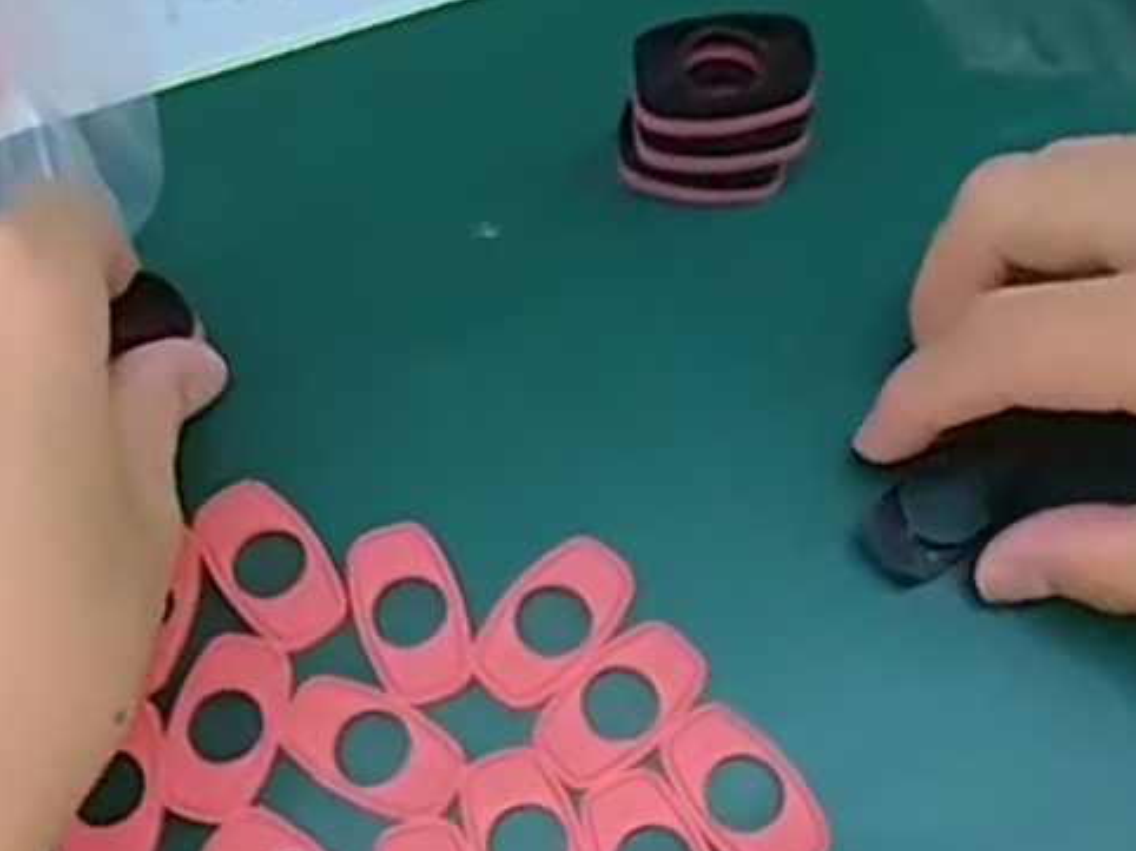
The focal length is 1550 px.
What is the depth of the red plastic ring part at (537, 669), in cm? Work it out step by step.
Endpoints: (481, 686), (616, 553)
Real size ≈ 3.3 cm
Size in pixels = √((616 - 481)² + (686 - 553)²) = 190 px
Depth = focal length × real size / size in pixels = 1550 × 3.3 / 190 = 26.9 cm
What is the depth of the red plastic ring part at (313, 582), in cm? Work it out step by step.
Endpoints: (221, 490), (320, 640)
Real size ≈ 3.2 cm
Size in pixels = √((320 - 221)² + (640 - 490)²) = 180 px
Depth = focal length × real size / size in pixels = 1550 × 3.2 / 180 = 27.6 cm
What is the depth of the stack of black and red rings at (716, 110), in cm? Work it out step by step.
Endpoints: (622, 108), (814, 108)
Real size ≈ 3.5 cm
Size in pixels = 814 - 622 = 192 px
Depth = focal length × real size / size in pixels = 1550 × 3.5 / 192 = 28.3 cm
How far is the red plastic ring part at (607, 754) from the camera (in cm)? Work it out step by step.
Endpoints: (555, 772), (688, 640)
Real size ≈ 3.2 cm
Size in pixels = √((688 - 555)² + (772 - 640)²) = 187 px
Depth = focal length × real size / size in pixels = 1550 × 3.2 / 187 = 26.5 cm
